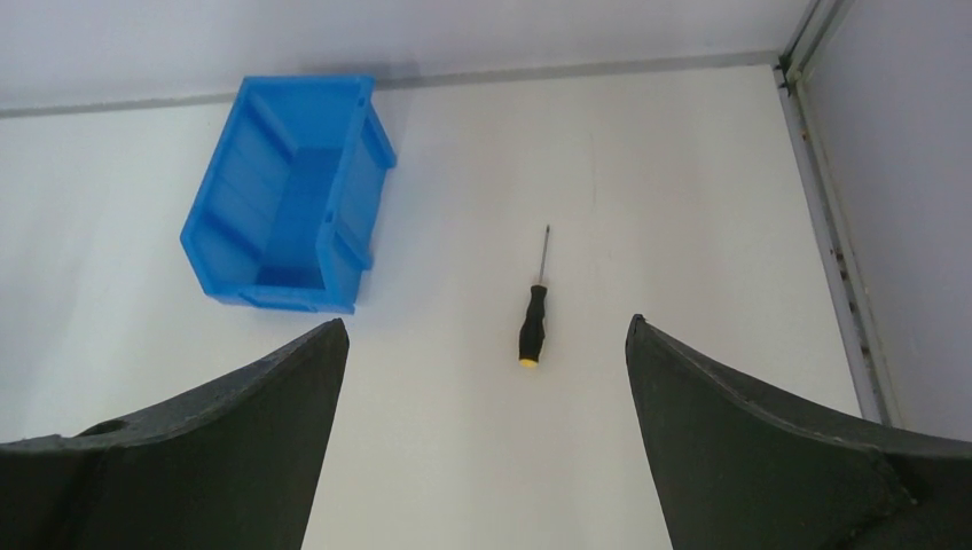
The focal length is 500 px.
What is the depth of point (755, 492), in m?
0.08
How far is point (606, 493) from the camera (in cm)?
43.3
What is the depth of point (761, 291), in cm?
48.8
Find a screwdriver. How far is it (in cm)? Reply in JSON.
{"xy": [531, 332], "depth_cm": 47.9}
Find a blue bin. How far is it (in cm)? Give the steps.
Position in the image: (277, 228)
Opposite edges: (263, 307), (316, 76)
Size in pixels = √((316 − 263)² + (307 − 76)²) = 237 px
Physical size ≈ 25.1 cm
Depth = focal length × physical size ÷ size in pixels = 500 × 25.1 ÷ 237 = 53.0 cm
